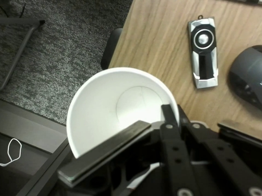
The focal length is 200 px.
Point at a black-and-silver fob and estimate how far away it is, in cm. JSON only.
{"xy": [204, 62], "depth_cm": 23.7}
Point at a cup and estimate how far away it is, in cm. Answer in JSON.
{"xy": [94, 106], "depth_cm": 19.6}
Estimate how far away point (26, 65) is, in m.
1.03
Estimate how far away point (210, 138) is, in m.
0.12
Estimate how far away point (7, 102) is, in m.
1.09
